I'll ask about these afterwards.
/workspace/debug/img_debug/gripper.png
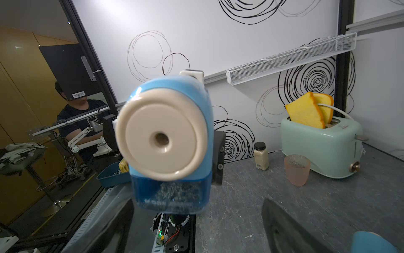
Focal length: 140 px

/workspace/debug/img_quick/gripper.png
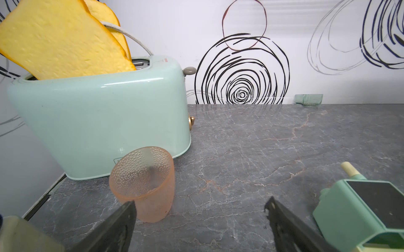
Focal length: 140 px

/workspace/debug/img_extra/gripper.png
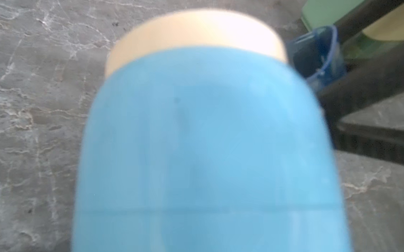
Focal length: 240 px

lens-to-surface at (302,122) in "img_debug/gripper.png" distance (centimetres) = 53
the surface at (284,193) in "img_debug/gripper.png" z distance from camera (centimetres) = 48
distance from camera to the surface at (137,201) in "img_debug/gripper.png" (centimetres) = 10
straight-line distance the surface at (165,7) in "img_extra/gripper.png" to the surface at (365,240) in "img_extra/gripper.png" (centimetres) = 19
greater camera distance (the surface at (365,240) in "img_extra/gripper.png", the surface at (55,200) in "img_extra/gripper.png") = surface at (365,240) in "img_extra/gripper.png"
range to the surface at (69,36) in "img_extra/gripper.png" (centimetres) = 14
